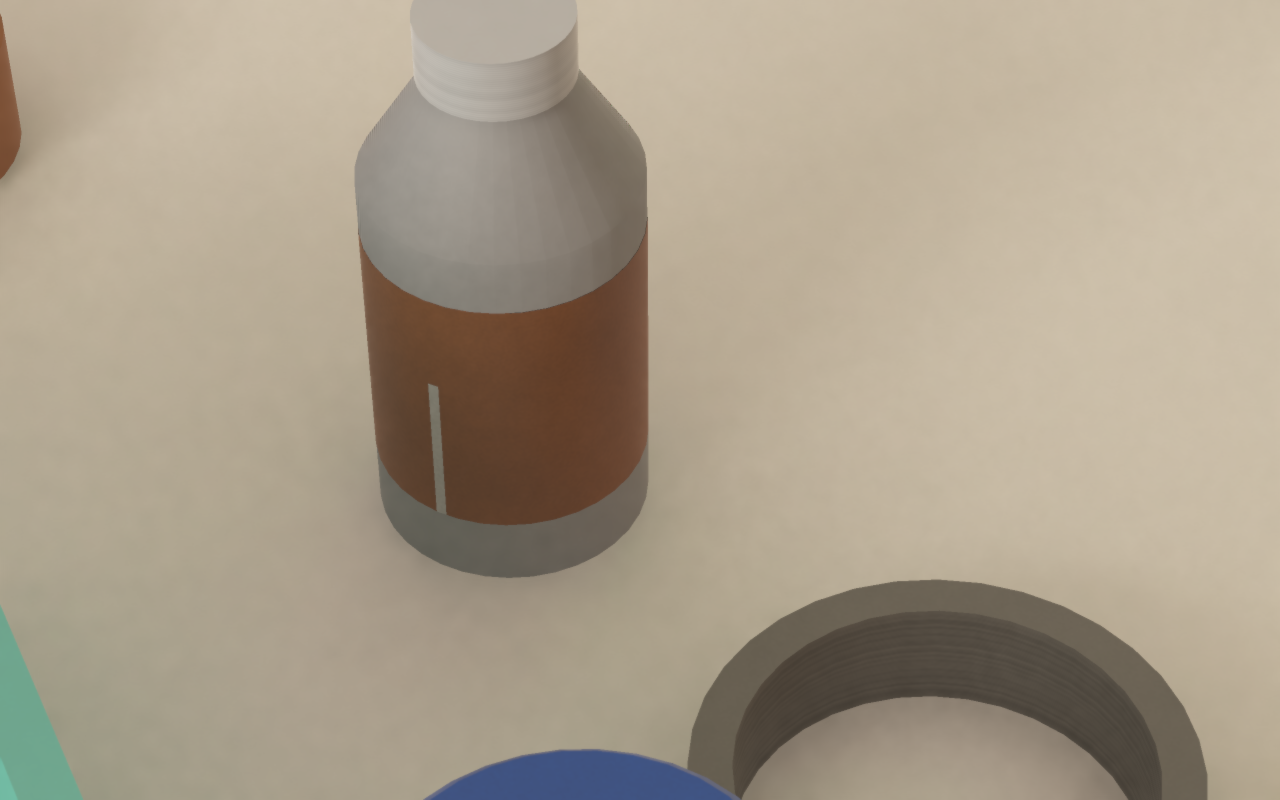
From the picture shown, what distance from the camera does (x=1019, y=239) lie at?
0.720 metres

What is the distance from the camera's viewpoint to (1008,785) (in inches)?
23.93

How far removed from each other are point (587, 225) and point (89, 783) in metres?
0.140

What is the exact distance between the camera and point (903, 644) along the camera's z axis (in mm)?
613

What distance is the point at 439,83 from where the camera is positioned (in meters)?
0.581

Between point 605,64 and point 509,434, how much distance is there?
0.170 metres

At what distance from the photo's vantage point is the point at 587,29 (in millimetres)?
776

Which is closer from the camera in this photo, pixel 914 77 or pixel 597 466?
pixel 597 466

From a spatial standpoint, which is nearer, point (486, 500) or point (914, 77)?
point (486, 500)

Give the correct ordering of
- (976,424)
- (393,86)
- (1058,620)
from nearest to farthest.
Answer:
(1058,620), (976,424), (393,86)

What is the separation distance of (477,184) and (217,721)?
11.7 centimetres

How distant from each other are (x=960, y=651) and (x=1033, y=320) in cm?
11.0

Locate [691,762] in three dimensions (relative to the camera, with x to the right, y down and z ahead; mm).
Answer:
(9, 64, 581)

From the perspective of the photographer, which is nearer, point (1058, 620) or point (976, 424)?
point (1058, 620)

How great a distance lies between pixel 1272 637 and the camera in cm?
63.4

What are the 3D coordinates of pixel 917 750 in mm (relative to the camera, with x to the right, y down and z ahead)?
(52, 66, 614)

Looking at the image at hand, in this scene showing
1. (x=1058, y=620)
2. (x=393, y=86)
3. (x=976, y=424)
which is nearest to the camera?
(x=1058, y=620)

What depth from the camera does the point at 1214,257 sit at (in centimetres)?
71.5

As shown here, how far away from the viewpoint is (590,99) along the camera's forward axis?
1.961 feet

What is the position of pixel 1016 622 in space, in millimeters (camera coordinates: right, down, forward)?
(70, 41, 605)

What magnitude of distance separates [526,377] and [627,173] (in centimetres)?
4.3

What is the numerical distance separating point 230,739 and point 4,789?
0.151 meters

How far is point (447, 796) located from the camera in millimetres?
460
